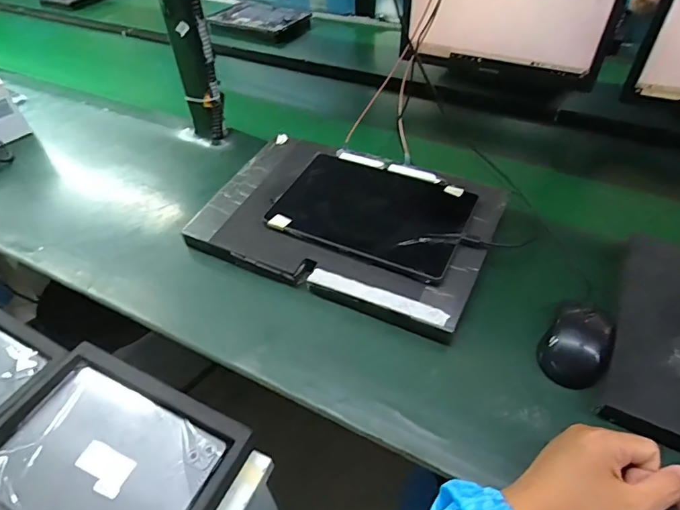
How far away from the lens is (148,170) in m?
0.781

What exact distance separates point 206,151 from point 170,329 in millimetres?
361

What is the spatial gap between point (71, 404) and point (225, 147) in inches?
18.04

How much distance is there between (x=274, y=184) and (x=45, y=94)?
0.625 metres

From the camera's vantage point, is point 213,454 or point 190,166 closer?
point 213,454

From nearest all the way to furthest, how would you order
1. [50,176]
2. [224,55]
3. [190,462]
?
[190,462] → [50,176] → [224,55]

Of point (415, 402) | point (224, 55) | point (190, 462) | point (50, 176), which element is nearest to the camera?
point (415, 402)

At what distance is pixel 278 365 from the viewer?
507 mm

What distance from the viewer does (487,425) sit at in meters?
0.458

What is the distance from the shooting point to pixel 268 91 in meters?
1.153

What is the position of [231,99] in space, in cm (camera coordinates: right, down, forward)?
(-27.7, -39.6, 114.7)

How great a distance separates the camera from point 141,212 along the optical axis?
69.2 centimetres

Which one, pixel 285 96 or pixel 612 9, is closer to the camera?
pixel 612 9

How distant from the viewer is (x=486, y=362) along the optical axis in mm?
501

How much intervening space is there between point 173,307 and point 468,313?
363 millimetres

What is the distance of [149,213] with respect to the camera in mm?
689

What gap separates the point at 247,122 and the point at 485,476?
1001 mm

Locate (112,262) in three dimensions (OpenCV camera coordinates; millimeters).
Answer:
(-318, 10, 634)

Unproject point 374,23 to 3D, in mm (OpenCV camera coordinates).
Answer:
(91, -617, 1198)

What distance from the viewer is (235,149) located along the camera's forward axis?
0.798 meters

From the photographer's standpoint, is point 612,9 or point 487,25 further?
point 487,25

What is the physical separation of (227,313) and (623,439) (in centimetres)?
42.0

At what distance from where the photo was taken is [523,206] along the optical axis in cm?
63.2
